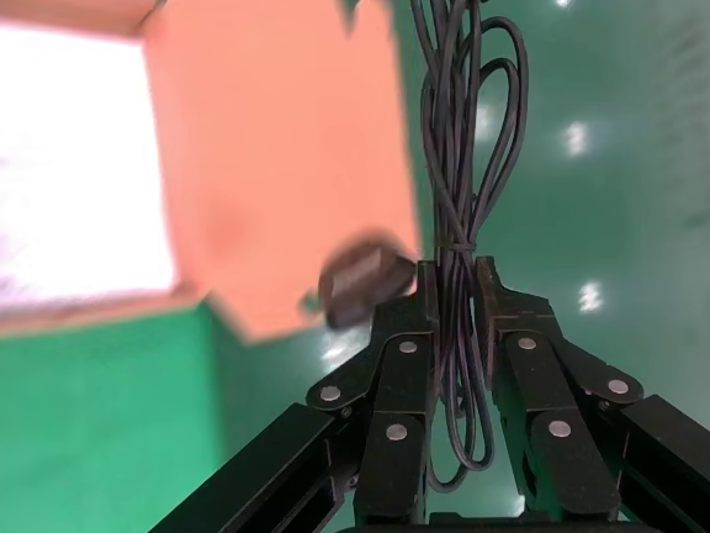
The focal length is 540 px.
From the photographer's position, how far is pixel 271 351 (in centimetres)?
52.0

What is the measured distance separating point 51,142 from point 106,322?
0.455 ft

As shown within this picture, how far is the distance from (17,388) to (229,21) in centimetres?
32.8

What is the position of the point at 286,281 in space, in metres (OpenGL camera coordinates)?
(-0.060, -0.014, -0.504)

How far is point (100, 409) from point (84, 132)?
0.691 feet

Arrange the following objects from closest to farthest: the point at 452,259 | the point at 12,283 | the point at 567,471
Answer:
the point at 567,471 < the point at 452,259 < the point at 12,283

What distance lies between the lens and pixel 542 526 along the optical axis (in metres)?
0.064

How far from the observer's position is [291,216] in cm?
50.5

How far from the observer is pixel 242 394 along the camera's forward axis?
0.499 meters

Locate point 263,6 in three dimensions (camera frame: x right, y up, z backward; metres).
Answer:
(-0.080, 0.230, -0.491)

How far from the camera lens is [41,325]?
1.352 ft

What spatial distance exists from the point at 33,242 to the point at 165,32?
196 mm

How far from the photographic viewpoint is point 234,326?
0.497 metres

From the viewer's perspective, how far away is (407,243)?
57.4 cm

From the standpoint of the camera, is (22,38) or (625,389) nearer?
(625,389)

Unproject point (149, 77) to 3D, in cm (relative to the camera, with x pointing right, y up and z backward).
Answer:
(-16.7, 15.6, -46.9)

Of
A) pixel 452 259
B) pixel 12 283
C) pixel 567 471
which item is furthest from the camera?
pixel 12 283

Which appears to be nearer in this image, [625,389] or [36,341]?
[625,389]

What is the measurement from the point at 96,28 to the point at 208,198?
153mm

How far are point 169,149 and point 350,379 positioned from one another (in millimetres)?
412

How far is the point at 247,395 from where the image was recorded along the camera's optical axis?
0.502 metres

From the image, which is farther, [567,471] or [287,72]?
[287,72]

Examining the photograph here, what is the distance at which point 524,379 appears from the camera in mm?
98
